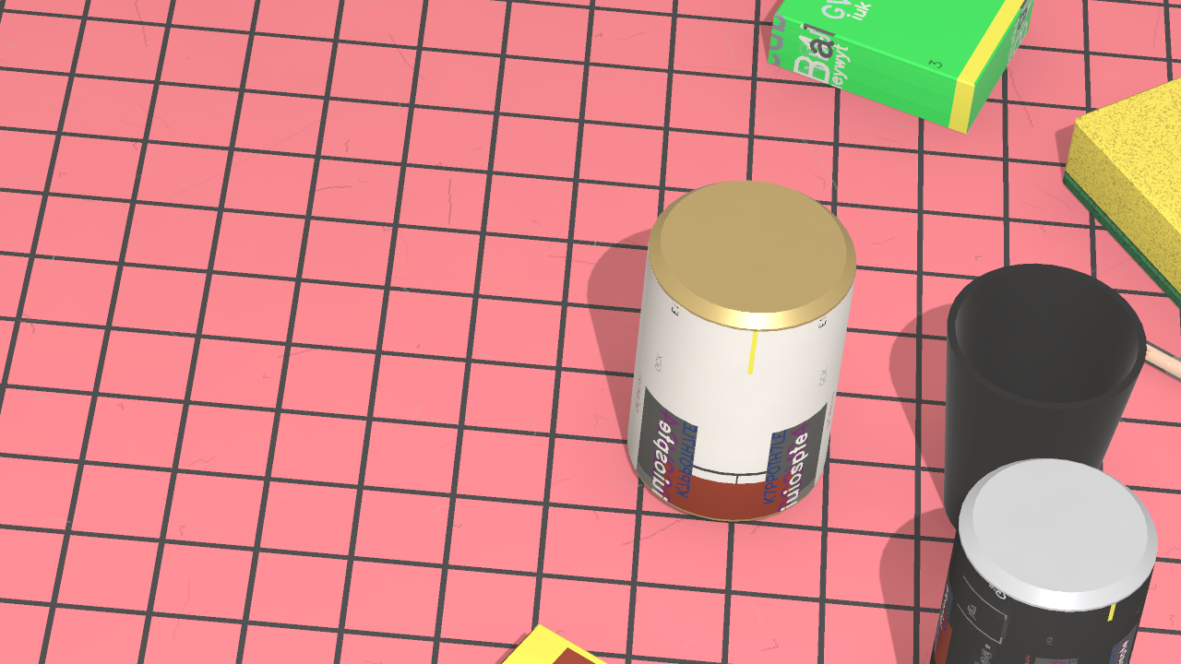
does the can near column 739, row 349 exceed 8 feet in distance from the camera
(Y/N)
N
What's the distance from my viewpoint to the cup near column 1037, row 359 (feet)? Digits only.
4.9
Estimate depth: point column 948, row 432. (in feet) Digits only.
4.9
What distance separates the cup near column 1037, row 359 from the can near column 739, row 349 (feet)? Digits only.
0.4
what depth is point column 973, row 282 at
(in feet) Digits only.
4.8
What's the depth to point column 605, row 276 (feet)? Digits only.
5.2
